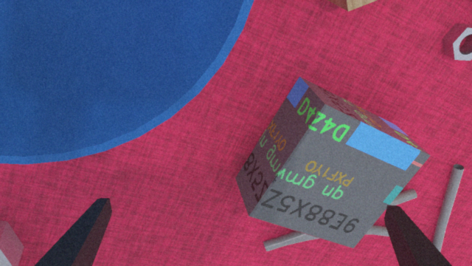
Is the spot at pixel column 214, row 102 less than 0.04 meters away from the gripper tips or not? No
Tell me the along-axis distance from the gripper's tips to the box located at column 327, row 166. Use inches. Close to 2.6 inches.
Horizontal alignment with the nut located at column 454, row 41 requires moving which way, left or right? Hmm, right.
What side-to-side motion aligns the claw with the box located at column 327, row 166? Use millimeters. I'd say 36 millimeters to the right.
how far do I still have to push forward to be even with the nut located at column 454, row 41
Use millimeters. Looks like 108 millimeters.
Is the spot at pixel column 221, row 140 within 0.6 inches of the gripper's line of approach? No
